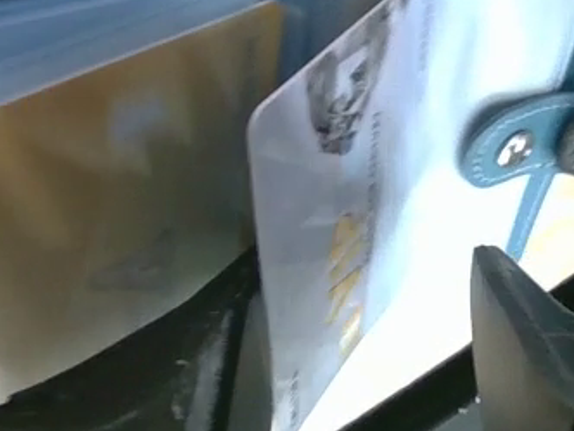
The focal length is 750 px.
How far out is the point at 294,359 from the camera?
144mm

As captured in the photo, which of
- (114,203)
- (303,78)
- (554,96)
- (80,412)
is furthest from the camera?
(554,96)

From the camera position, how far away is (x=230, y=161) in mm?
134

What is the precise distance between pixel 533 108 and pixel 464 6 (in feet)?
0.11

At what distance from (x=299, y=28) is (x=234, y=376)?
0.06 m

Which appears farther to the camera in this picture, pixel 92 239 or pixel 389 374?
pixel 389 374

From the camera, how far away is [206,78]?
120 mm

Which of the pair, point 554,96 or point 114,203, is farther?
point 554,96

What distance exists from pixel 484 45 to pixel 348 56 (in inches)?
1.68

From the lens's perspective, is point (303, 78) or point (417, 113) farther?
point (417, 113)

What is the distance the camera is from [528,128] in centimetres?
15.9

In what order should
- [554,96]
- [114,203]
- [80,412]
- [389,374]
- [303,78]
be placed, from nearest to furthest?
[80,412] → [303,78] → [114,203] → [554,96] → [389,374]

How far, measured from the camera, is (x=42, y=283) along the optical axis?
13.2cm

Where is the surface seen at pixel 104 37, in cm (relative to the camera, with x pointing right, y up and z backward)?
(-2.6, 2.6, -10.9)

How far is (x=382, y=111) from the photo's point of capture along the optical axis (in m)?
0.13

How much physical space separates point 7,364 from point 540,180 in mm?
125

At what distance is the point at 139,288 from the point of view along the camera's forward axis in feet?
0.47

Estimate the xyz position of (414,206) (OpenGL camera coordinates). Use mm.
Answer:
(28, 2, -162)

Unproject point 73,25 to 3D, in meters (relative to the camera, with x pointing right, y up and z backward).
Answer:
(-0.029, 0.027, -0.106)

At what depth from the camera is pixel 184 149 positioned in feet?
0.42

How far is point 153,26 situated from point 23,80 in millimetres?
19

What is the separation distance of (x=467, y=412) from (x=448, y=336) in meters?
0.06

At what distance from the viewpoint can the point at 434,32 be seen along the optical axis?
13.1 centimetres
